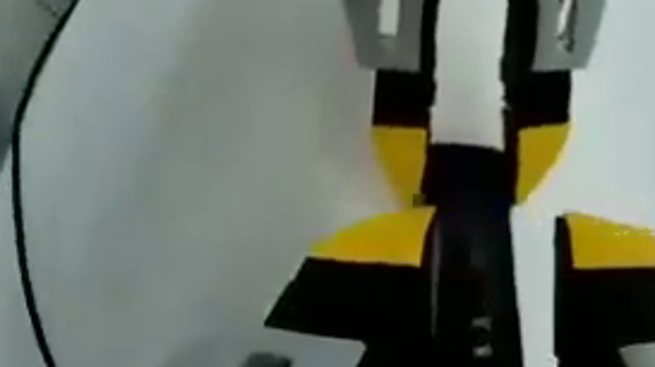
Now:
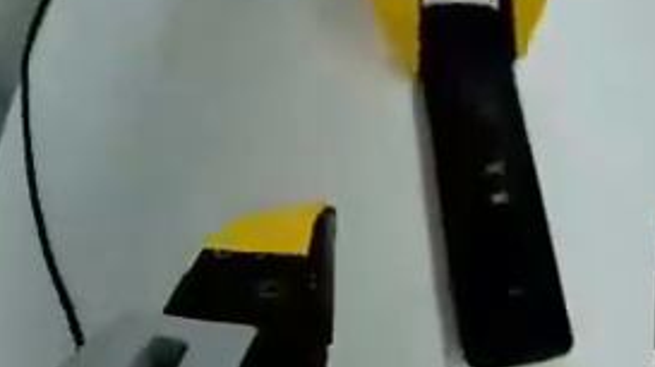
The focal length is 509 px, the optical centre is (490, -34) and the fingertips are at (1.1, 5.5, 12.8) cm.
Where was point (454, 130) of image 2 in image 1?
[444, 280]
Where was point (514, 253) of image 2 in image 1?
out of view
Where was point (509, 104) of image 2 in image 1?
[501, 251]
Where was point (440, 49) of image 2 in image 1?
[439, 188]
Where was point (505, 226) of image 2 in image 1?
out of view
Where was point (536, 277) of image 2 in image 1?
out of view
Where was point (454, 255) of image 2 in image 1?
out of view
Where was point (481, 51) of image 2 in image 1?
[479, 193]
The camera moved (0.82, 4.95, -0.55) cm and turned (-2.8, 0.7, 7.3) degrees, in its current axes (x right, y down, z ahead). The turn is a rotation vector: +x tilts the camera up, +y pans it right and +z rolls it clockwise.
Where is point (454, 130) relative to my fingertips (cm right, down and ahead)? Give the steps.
In image 1: (444, 280)
Lens distortion: too large to triangulate
Estimated depth ≈ 18.5 cm
Right of the camera ≈ -1.4 cm
Down from the camera ≈ 6.2 cm
Offset = (right, down, depth) − fingertips = (-1.4, 6.2, 18.5) − (1.1, 5.5, 12.8) = (-2.5, 0.7, 5.7) cm
Between the fingers? no
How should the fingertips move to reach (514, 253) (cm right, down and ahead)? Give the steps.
In image 1: out of view, so can't triangulate
Estimated depth ≈ 15.3 cm
Right of the camera ≈ 0.8 cm
Down from the camera ≈ 9.7 cm
Offset = (right, down, depth) − fingertips = (0.8, 9.7, 15.3) − (1.1, 5.5, 12.8) = (-0.3, 4.2, 2.5) cm
Between the fingers? no
